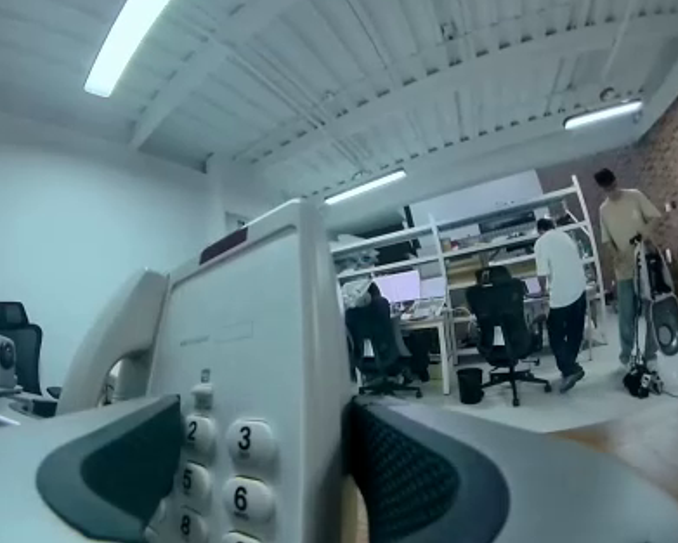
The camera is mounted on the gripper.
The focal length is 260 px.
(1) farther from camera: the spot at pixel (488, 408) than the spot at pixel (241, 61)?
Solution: yes
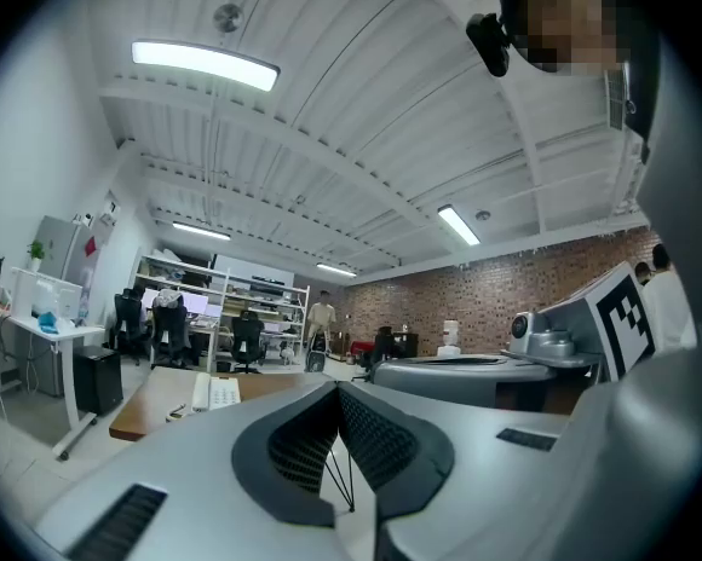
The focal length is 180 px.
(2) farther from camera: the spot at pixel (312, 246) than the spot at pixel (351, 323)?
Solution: no
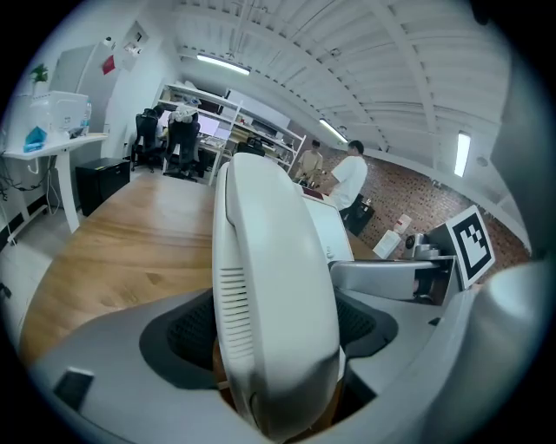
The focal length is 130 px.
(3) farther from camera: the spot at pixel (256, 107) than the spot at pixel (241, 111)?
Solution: yes
